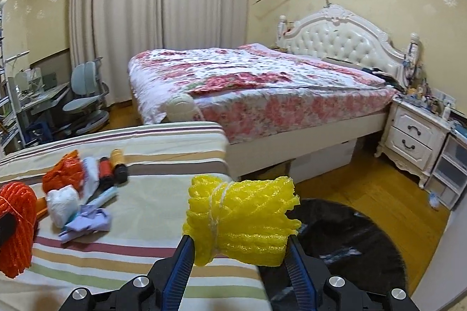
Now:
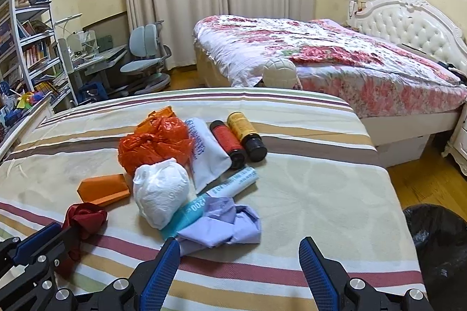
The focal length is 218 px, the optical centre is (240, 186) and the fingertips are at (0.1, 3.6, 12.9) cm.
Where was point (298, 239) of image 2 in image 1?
[134, 228]
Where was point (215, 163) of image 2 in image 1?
[92, 186]
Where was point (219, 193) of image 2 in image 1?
[92, 203]
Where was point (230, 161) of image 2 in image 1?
[98, 183]
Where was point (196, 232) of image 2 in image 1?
[73, 225]
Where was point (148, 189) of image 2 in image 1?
[53, 202]
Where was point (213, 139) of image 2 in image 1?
[95, 170]
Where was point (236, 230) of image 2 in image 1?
[93, 222]
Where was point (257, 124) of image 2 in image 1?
[133, 156]
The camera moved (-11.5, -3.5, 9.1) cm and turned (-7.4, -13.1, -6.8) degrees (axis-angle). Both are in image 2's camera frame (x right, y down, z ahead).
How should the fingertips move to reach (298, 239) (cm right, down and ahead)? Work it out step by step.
Same point in image 1: (134, 228)
Lens distortion: too large to triangulate
Estimated depth ≈ 15.7 cm
Right of the camera ≈ 4.4 cm
Down from the camera ≈ 4.1 cm
From the fingertips = (right, down, depth) - fingertips = (4.4, 4.1, 15.7) - (0.1, 3.6, 12.9) = (4.3, 0.5, 2.8) cm
Between the fingers? no
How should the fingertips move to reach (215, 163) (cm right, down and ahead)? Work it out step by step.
Same point in image 1: (92, 186)
Lens distortion: too large to triangulate
Estimated depth ≈ 19.2 cm
Right of the camera = (x - centre x) × depth / focal length = (215 - 240) × 19.2 / 218 = -2.2 cm
Down from the camera = (y - centre y) × depth / focal length = (163 - 186) × 19.2 / 218 = -2.0 cm
From the fingertips = (right, down, depth) - fingertips = (-2.2, -2.0, 19.2) - (0.1, 3.6, 12.9) = (-2.3, -5.6, 6.3) cm
Between the fingers? no
